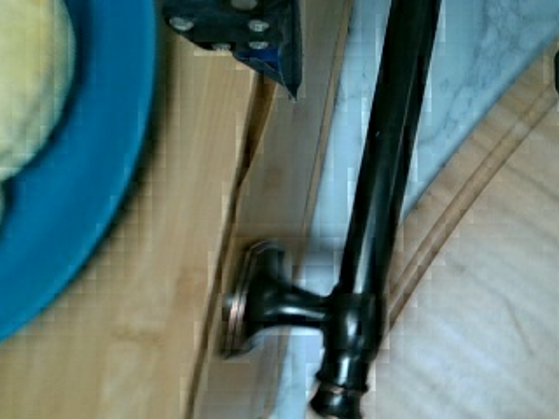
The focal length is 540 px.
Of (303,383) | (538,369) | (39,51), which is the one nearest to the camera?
(39,51)

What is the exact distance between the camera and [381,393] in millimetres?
296

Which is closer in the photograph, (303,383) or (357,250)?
(357,250)

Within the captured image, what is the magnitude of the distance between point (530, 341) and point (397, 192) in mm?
118

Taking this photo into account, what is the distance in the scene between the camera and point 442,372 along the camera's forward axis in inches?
11.27

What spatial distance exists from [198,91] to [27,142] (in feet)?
0.206

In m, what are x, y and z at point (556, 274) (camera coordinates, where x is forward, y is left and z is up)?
(0.270, -0.143, -0.034)

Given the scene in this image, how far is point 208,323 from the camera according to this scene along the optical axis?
0.697 ft

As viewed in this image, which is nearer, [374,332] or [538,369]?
[374,332]

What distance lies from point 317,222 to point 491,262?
102mm

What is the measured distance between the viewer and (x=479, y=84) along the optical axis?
298mm

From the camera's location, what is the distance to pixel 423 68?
0.226 m

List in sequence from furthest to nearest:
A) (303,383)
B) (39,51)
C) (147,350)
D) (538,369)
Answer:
(303,383)
(538,369)
(147,350)
(39,51)

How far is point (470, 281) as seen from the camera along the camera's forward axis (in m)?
0.283

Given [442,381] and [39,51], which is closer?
[39,51]

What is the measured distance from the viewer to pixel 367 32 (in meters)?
0.316

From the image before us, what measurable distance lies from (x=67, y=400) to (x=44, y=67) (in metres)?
0.130

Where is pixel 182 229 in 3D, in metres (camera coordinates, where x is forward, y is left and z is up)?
(0.210, 0.037, -0.008)

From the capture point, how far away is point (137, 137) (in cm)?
19.4

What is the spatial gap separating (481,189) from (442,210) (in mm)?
23

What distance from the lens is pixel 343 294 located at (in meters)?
0.231

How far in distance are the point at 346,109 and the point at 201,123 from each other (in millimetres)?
134

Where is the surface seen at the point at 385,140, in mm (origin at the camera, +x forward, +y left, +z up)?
(227, -45, 29)
